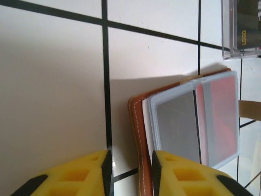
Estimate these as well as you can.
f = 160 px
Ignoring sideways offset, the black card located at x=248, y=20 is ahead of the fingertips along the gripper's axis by 12.6cm.
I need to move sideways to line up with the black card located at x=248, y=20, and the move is 12.8cm to the right.
